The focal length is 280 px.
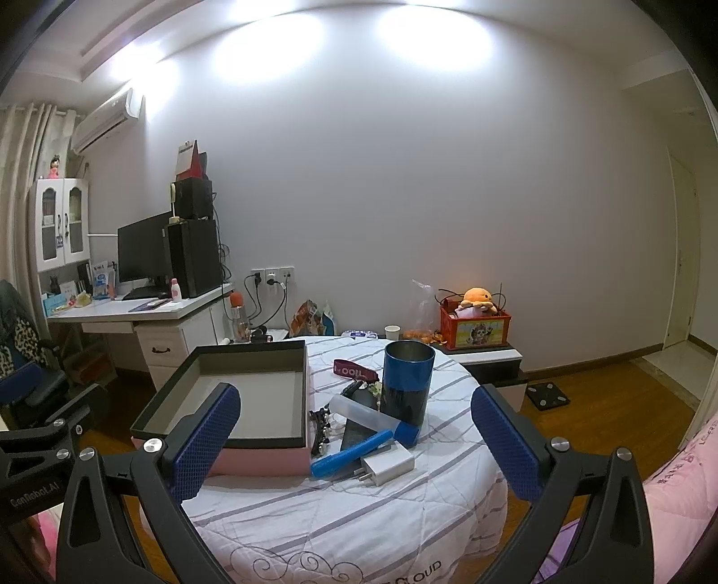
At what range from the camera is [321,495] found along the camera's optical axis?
0.24 metres

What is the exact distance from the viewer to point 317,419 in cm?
36.8

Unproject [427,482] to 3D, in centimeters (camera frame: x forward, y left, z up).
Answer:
(24.8, -7.9, -18.7)

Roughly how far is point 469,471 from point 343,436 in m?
0.16

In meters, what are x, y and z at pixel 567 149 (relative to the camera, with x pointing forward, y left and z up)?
(1.120, -1.330, 0.986)

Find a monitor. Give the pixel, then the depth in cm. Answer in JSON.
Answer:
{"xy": [143, 247], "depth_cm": 124.7}

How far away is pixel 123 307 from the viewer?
3.496 ft

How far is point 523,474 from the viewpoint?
0.06 meters

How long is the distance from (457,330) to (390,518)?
111.3 centimetres

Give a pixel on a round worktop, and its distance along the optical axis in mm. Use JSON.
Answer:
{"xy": [340, 507], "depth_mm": 223}

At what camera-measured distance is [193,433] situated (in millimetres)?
72

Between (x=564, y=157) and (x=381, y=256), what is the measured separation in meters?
1.36

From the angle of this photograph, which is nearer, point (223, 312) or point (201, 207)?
point (201, 207)

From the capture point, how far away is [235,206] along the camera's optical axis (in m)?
1.32

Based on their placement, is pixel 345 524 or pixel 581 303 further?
pixel 581 303

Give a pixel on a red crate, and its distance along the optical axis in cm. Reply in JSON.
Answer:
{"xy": [475, 330], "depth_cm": 121.6}

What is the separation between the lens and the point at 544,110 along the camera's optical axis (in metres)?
1.06

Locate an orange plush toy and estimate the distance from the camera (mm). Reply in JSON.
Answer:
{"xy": [480, 296], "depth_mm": 1228}

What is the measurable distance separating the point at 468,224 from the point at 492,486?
1.31 metres

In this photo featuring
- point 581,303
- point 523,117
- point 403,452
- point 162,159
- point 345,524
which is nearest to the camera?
point 345,524

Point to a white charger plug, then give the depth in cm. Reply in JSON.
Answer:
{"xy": [387, 465], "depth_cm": 26.2}

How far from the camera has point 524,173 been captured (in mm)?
1195

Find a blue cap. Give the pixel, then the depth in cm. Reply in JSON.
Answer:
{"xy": [407, 433], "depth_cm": 31.0}
